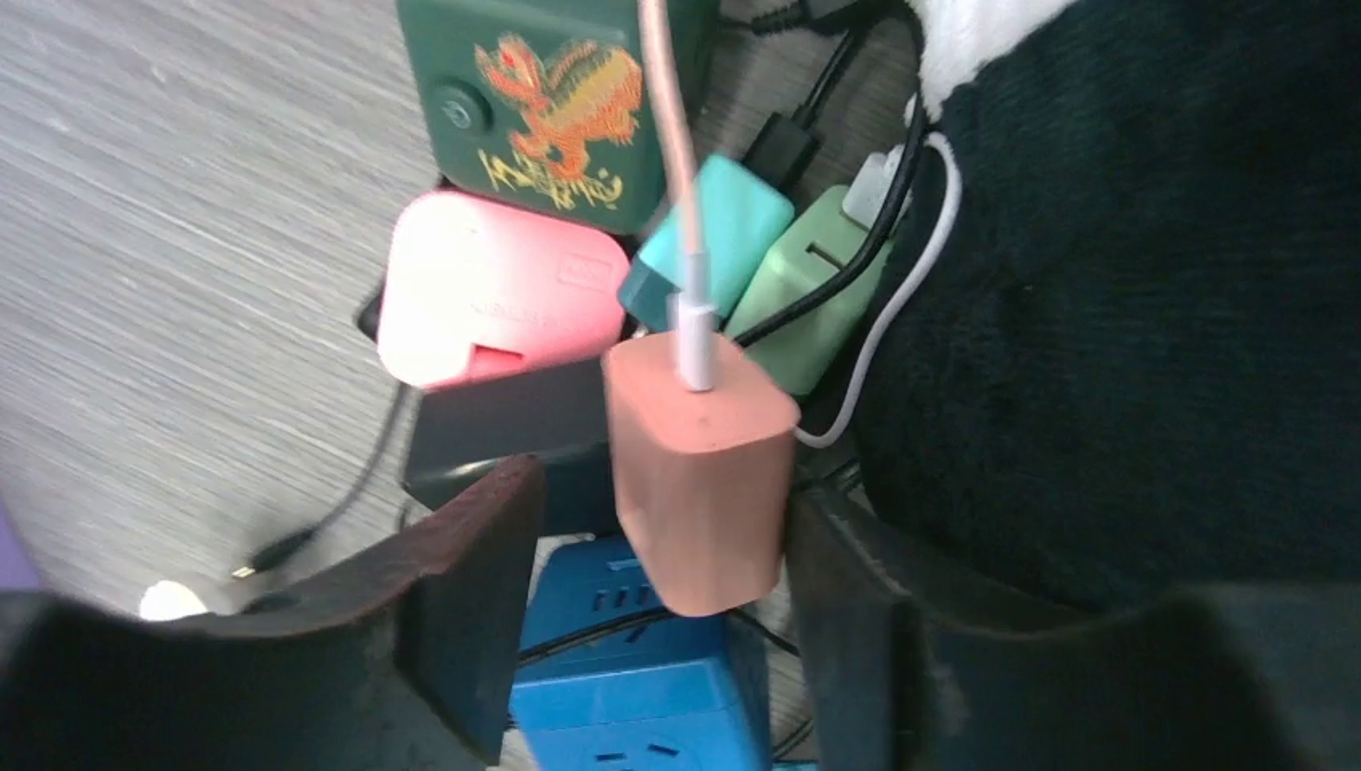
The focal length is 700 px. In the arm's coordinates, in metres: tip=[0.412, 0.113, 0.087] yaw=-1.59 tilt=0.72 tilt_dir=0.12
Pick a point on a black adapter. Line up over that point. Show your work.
Black adapter: pixel (532, 413)
Going straight down, the gripper lands at: (658, 478)
Offset right in the image: about -0.037 m
Offset up in the image: about 0.008 m
Image right, in the arm's axes = (cos(yaw), sin(yaw)) = (cos(-1.59), sin(-1.59)) = (-0.019, -1.000)
Image up, in the arm's axes = (-sin(yaw), cos(yaw)) = (1.000, -0.019)
Move = offset right * image right + offset up * image up = -0.037 * (-0.019, -1.000) + 0.008 * (1.000, -0.019) = (0.009, 0.037) m
Goal = tip + move = (0.412, 0.113) + (0.009, 0.037) = (0.421, 0.150) m
Length of the move = sqrt(0.009^2 + 0.037^2) = 0.038 m
Lined up before moving (within 0.02 m)? 0.038 >= 0.02, so no
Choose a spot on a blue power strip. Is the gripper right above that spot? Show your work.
Blue power strip: pixel (644, 702)
Going straight down, the gripper lands at: (658, 478)
Offset right in the image: about -0.005 m
Offset up in the image: about -0.058 m
Image right, in the arm's axes = (cos(yaw), sin(yaw)) = (cos(-1.59), sin(-1.59)) = (-0.019, -1.000)
Image up, in the arm's axes = (-sin(yaw), cos(yaw)) = (1.000, -0.019)
Move = offset right * image right + offset up * image up = -0.005 * (-0.019, -1.000) + (-0.058) * (1.000, -0.019) = (-0.058, 0.006) m
Goal = tip + move = (0.412, 0.113) + (-0.058, 0.006) = (0.354, 0.119) m
Length of the move = sqrt((-0.058)^2 + 0.006^2) = 0.058 m
Lined up (within 0.02 m)? 0.058 >= 0.02, so no
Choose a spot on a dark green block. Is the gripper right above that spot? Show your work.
Dark green block: pixel (527, 65)
Going straight down, the gripper lands at: (658, 478)
Offset right in the image: about -0.026 m
Offset up in the image: about 0.085 m
Image right, in the arm's axes = (cos(yaw), sin(yaw)) = (cos(-1.59), sin(-1.59)) = (-0.019, -1.000)
Image up, in the arm's axes = (-sin(yaw), cos(yaw)) = (1.000, -0.019)
Move = offset right * image right + offset up * image up = -0.026 * (-0.019, -1.000) + 0.085 * (1.000, -0.019) = (0.085, 0.024) m
Goal = tip + move = (0.412, 0.113) + (0.085, 0.024) = (0.497, 0.137) m
Length of the move = sqrt(0.085^2 + 0.024^2) = 0.088 m
Lined up (within 0.02 m)? 0.088 >= 0.02, so no
